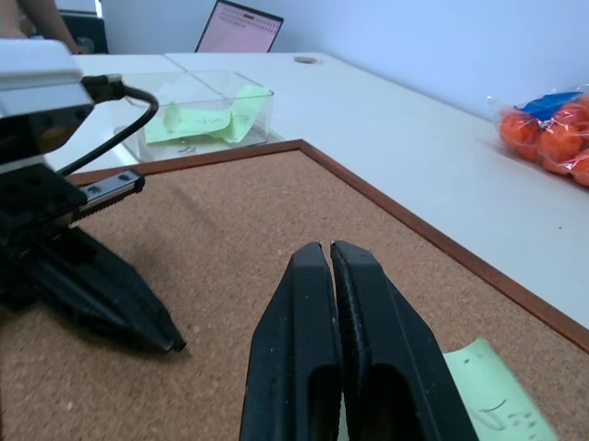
What's the range from the camera to the green note at pixel x=493, y=402?
It's roughly 17.5 centimetres from the lens.
Who's closer to the camera, point x=411, y=257 or point x=226, y=30?
Point x=411, y=257 is the nearer one.
Tell me the distance from the viewpoint to point x=211, y=247.
Approximately 23.4 centimetres.
I need to know: is point x=466, y=354 nearer the camera than point x=571, y=84 is? (yes/no)
yes
